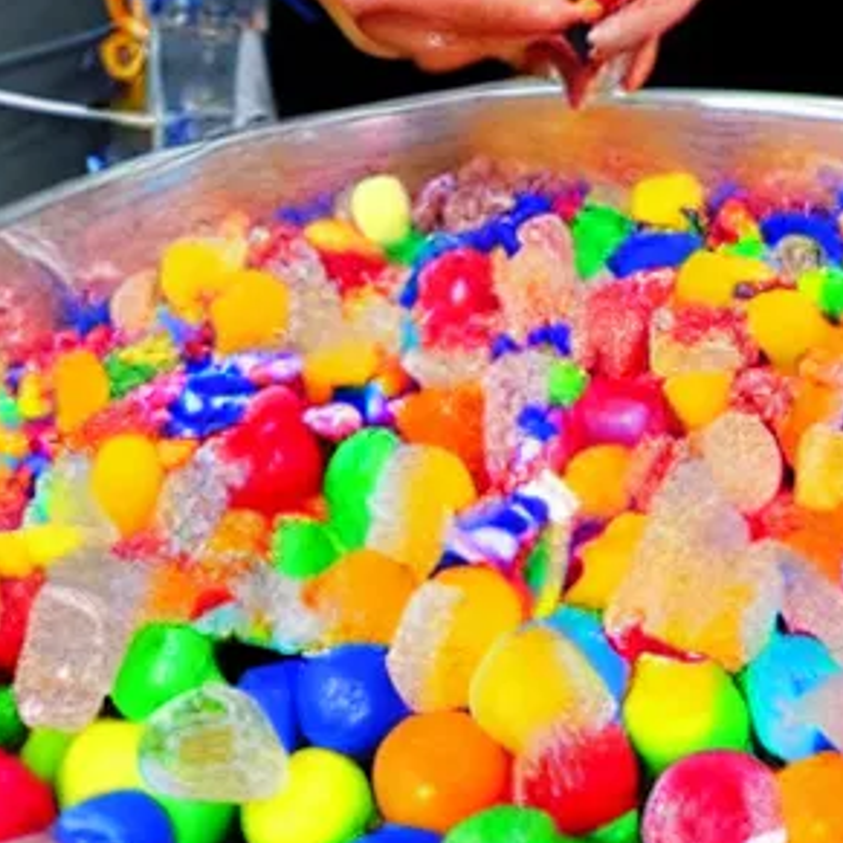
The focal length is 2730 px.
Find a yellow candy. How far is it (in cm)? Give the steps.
Position in the image: (128, 482)
Edge pixels: (126, 435), (128, 537)
Apparent size = √((128 − 126)² + (537 − 435)²) = 102 px
Real size ≈ 2.2 cm
Distance = focal length × real size / apparent size = 2730 × 2.2 / 102 = 58.9 cm
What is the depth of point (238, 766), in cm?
51.8
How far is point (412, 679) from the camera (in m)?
0.538
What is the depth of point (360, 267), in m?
0.667
